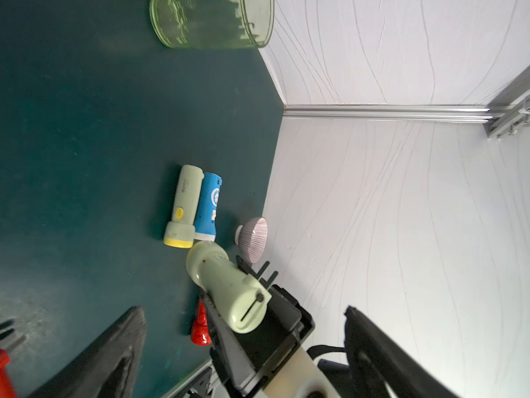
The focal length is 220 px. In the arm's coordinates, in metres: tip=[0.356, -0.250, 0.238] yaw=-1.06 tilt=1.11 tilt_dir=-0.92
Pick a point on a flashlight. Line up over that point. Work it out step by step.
Flashlight: pixel (226, 288)
Going straight down, the gripper lands at: (9, 214)
Error right in the picture ≈ 0.067 m
Error up in the picture ≈ -0.058 m
Picture right, in the arm's axes = (cos(yaw), sin(yaw)) = (cos(-1.06), sin(-1.06)) = (0.489, -0.872)
Picture up, in the arm's axes = (-sin(yaw), cos(yaw)) = (0.872, 0.489)
Move = error right × picture right + error up × picture up = 0.067 × (0.489, -0.872) + (-0.058) × (0.872, 0.489) = (-0.018, -0.087) m
Goal = tip + move = (0.356, -0.250) + (-0.018, -0.087) = (0.338, -0.337) m
Distance to move = √((-0.018)² + (-0.087)²) = 0.089 m
Already lined up (within 0.02 m)? 0.089 ≥ 0.02, so no
